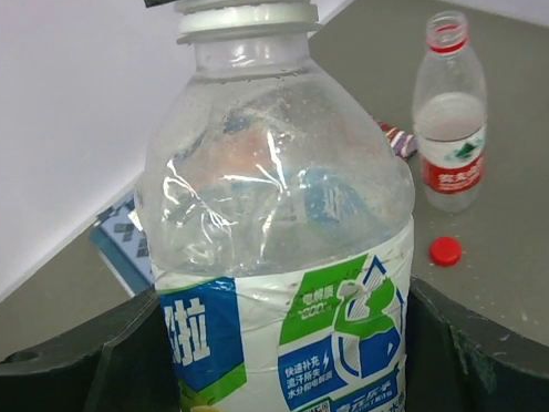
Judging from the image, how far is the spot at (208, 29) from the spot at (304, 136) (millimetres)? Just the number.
30
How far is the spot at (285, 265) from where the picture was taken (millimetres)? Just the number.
85
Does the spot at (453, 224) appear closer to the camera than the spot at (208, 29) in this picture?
nope
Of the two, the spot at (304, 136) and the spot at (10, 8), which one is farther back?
spot at (10, 8)
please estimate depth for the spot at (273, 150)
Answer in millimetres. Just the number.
89
